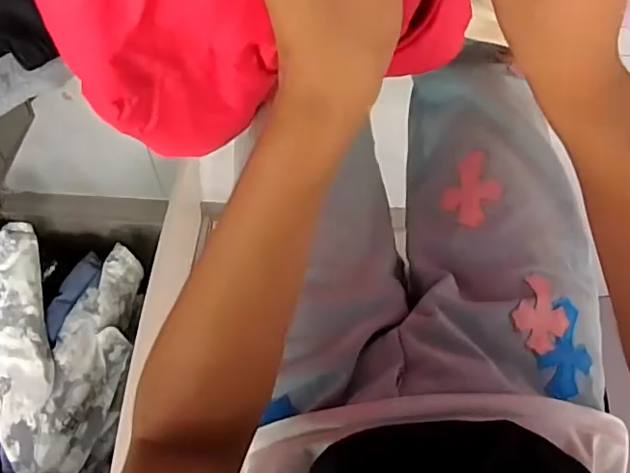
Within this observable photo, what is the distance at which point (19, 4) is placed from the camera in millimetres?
339

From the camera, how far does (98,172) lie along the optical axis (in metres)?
1.774

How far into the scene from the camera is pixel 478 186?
584 mm

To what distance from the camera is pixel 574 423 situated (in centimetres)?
42.1

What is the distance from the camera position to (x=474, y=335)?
48.0cm

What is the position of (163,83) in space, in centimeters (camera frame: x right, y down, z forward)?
(-10.8, -10.6, 40.1)

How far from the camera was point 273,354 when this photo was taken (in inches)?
13.18

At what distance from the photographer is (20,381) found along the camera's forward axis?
55.75 inches

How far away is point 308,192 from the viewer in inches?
10.69

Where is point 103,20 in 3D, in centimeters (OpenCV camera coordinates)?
(-12.2, -11.7, 30.4)

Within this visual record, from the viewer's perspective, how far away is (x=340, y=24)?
0.231 meters
